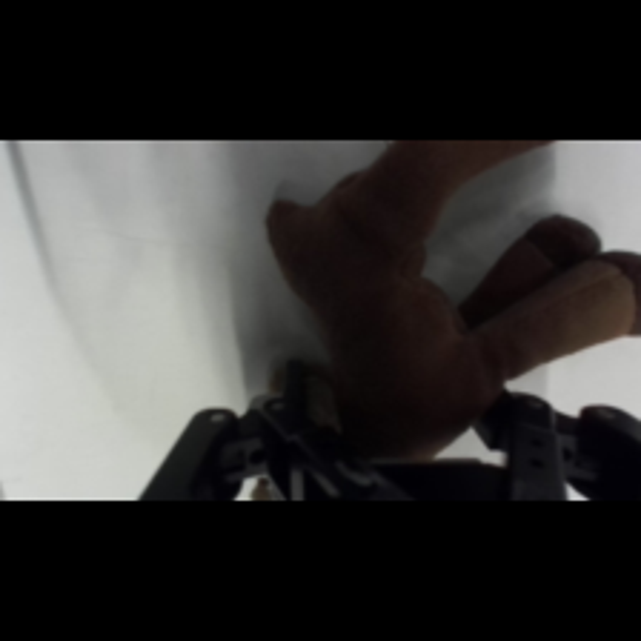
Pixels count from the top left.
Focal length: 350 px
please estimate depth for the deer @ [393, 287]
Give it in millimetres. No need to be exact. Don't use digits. one hundred sixteen millimetres
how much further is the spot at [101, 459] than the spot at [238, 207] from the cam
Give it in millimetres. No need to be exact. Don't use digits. twenty-seven millimetres
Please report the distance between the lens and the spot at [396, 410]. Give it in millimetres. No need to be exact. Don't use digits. one hundred sixteen millimetres
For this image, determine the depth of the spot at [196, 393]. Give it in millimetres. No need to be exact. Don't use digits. one hundred sixty-eight millimetres
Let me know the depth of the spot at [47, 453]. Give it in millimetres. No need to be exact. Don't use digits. one hundred seventy-five millimetres
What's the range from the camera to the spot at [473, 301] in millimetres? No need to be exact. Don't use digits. one hundred fifty-three millimetres
